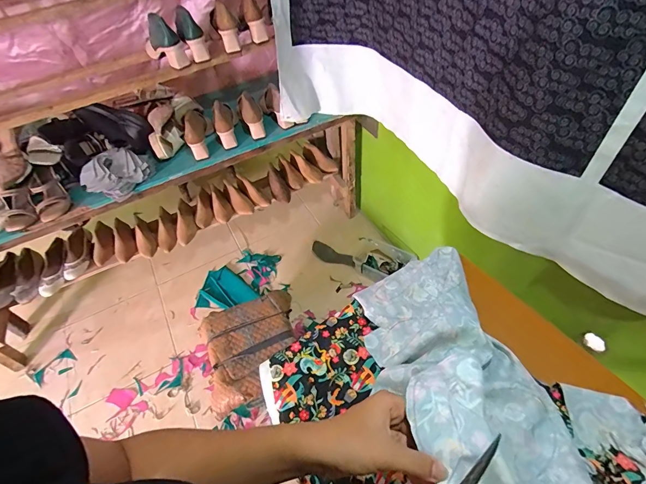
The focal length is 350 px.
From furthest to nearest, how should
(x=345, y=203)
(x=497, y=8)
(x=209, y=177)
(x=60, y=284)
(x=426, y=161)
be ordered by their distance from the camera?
(x=209, y=177) > (x=345, y=203) > (x=60, y=284) > (x=426, y=161) > (x=497, y=8)

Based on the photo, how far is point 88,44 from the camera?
116.4cm

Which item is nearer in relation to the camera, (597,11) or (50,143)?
(597,11)

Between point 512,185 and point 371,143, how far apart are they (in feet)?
2.56

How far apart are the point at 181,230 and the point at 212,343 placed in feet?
1.89

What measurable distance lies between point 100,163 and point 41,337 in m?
0.96

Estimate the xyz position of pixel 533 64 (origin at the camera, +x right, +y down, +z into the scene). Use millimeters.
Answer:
(370, -314, 624)

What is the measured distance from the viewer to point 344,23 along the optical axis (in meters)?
1.17

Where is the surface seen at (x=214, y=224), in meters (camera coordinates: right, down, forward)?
(-0.469, -0.076, 1.535)

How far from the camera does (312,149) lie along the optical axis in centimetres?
173.0

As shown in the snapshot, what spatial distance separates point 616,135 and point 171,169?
115.4 cm

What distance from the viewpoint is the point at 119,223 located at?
1581 mm

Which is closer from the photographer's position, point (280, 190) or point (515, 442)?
point (515, 442)

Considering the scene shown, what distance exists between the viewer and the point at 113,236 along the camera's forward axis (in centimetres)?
153.0

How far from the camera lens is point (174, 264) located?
172.2 cm

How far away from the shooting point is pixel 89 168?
3.611 ft

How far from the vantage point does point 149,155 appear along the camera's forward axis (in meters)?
1.21

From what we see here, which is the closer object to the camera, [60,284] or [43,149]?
[43,149]

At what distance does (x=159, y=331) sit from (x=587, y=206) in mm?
1552

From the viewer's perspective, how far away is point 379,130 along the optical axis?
1373 mm

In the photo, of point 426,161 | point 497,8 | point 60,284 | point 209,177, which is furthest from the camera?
point 209,177

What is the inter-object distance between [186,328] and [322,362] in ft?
3.60

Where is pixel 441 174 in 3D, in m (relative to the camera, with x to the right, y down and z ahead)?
(0.342, -0.196, 1.025)
